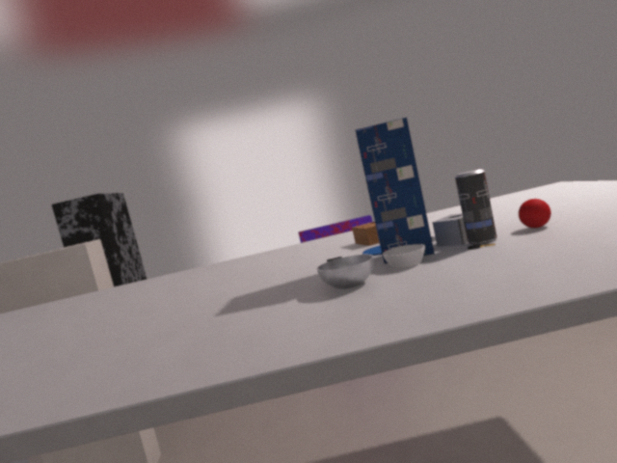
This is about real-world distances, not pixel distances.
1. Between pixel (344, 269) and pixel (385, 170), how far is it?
Approx. 23.1 cm.
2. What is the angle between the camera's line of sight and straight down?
Approx. 84 degrees.
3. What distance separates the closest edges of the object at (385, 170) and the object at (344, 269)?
Approx. 7.8 cm.
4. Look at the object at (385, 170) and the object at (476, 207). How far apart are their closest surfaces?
Approx. 6.7 cm.
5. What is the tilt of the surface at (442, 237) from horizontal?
Approx. 90 degrees.
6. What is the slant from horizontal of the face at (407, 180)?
Approx. 90 degrees.
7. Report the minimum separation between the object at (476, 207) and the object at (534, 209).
Approx. 5.6 cm.
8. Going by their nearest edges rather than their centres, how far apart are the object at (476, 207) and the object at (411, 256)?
Approx. 9.9 cm.
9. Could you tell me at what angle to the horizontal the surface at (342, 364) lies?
Approx. 90 degrees.
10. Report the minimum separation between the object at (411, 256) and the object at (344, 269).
Approx. 3.7 cm.
